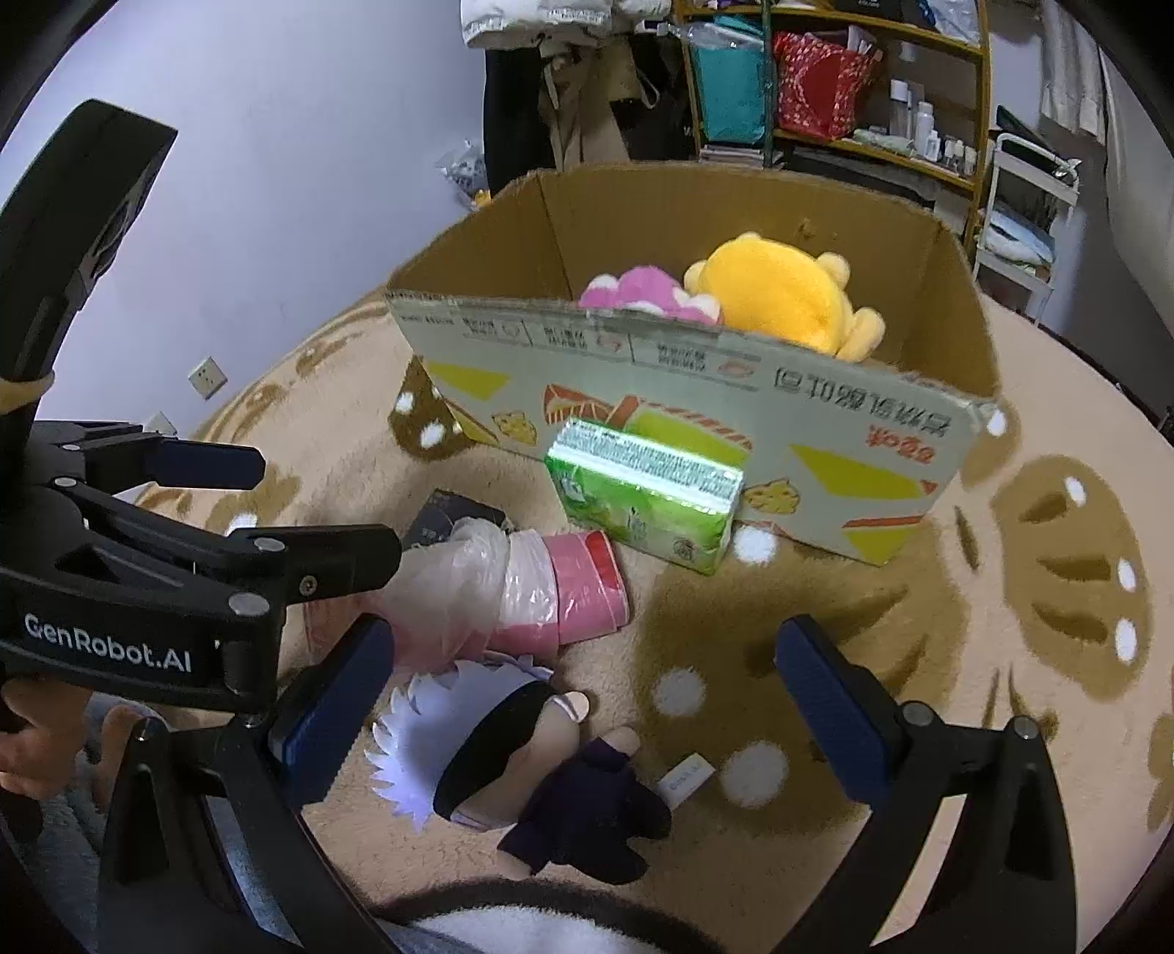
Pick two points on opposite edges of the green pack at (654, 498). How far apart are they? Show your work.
True size ≈ 7.4 cm
Opposite edges: (545, 462), (731, 524)
Size in pixels = √((731 − 545)² + (524 − 462)²) = 196 px
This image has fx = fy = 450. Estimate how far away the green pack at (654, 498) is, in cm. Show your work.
Distance from the camera = focal length × true size ÷ size in pixels = 450 × 7.4 ÷ 196 = 17.0 cm
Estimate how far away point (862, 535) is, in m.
0.163
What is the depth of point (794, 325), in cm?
19.3
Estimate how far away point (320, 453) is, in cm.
28.9
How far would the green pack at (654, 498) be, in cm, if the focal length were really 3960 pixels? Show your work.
Distance from the camera = focal length × true size ÷ size in pixels = 3960 × 7.4 ÷ 196 = 149.5 cm
